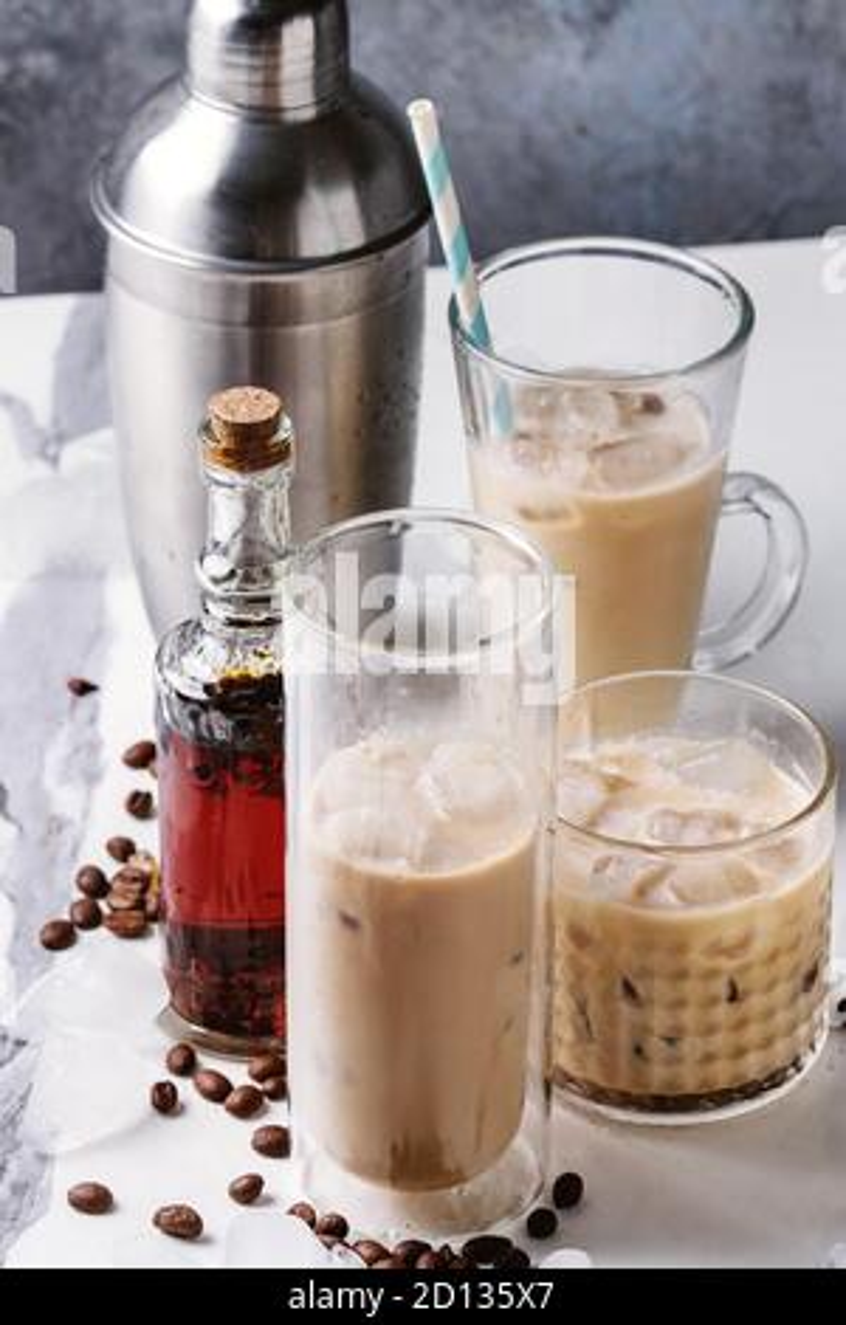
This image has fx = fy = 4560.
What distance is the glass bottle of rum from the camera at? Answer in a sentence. The depth at the glass bottle of rum is 1097 millimetres.
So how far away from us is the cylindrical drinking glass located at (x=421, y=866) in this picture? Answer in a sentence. From the lens, the cylindrical drinking glass located at (x=421, y=866) is about 1021 millimetres away.
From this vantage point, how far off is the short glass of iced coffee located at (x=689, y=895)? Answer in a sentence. The camera sees the short glass of iced coffee located at (x=689, y=895) at a depth of 1071 millimetres.
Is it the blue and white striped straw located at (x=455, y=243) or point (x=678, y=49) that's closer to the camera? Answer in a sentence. When the blue and white striped straw located at (x=455, y=243) and point (x=678, y=49) are compared by distance to the camera, the closer is the blue and white striped straw located at (x=455, y=243).
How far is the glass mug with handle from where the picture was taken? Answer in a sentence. Measured from the camera, the glass mug with handle is 1185 millimetres away.
